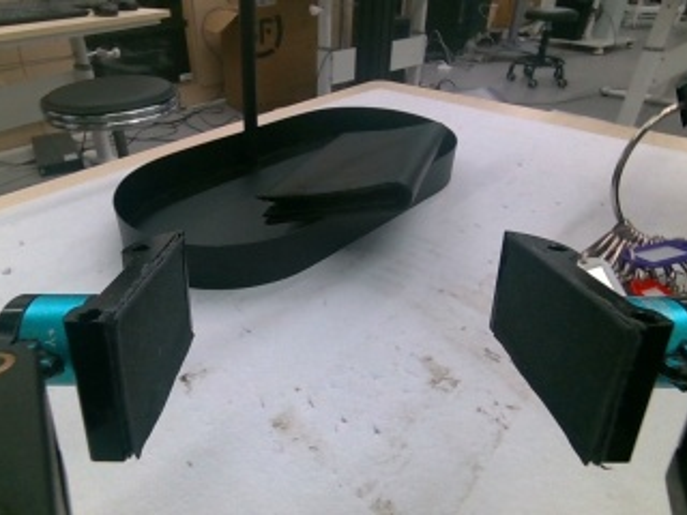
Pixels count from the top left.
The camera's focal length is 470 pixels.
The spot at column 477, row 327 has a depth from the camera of 25 centimetres.
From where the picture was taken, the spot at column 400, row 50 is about 243 centimetres away.
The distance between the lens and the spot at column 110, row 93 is 104 centimetres.
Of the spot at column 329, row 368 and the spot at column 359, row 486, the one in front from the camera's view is the spot at column 359, row 486.
